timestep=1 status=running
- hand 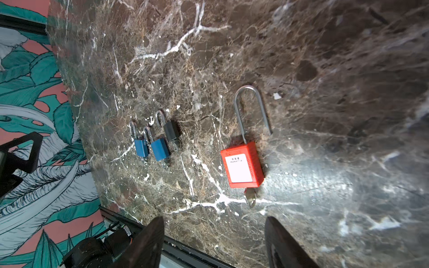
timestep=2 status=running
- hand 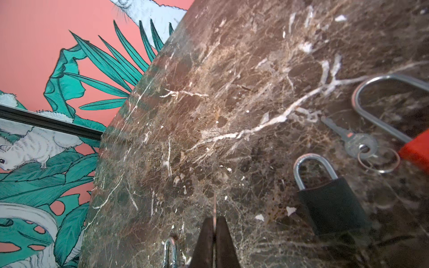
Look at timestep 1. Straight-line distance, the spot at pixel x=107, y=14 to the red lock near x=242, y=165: thirty-nine centimetres.
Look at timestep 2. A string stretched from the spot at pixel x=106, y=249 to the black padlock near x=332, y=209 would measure forty-four centimetres.
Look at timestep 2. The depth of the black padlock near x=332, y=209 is ten centimetres.
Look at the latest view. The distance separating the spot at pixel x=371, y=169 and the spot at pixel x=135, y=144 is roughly forty-one centimetres.
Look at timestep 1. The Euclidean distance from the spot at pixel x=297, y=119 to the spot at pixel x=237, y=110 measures six centimetres.
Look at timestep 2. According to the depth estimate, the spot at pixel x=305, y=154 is twelve centimetres from the camera.
